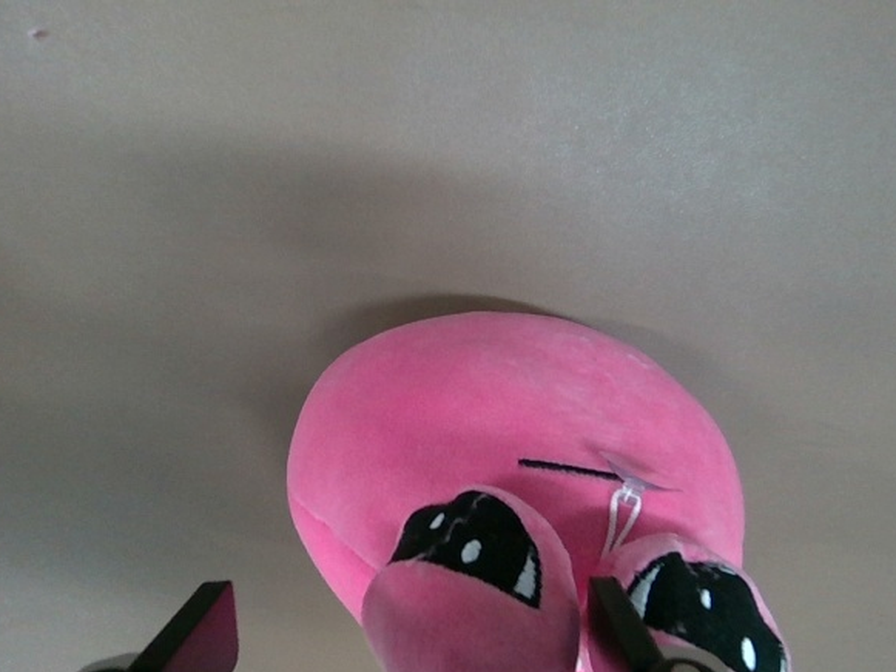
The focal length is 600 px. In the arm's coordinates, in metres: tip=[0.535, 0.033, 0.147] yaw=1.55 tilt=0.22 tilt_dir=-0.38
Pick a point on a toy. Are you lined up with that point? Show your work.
Toy: pixel (488, 461)
Spot straight below the gripper: (413, 589)
Error right in the image ≈ 0.021 m
Error up in the image ≈ 0.020 m
Image right, in the arm's axes = (cos(yaw), sin(yaw)) = (cos(1.55), sin(1.55)) = (0.021, 1.000)
Image up, in the arm's axes = (-sin(yaw), cos(yaw)) = (-1.000, 0.021)
Move = error right · image right + error up · image up = 0.021 · (0.021, 1.000) + 0.020 · (-1.000, 0.021) = (-0.020, 0.021) m
Goal = tip + move = (0.535, 0.033) + (-0.020, 0.021) = (0.515, 0.054) m
Length of the move = √((-0.020)² + 0.021²) = 0.029 m
Lined up (within 0.02 m)? 0.029 ≥ 0.02, so no
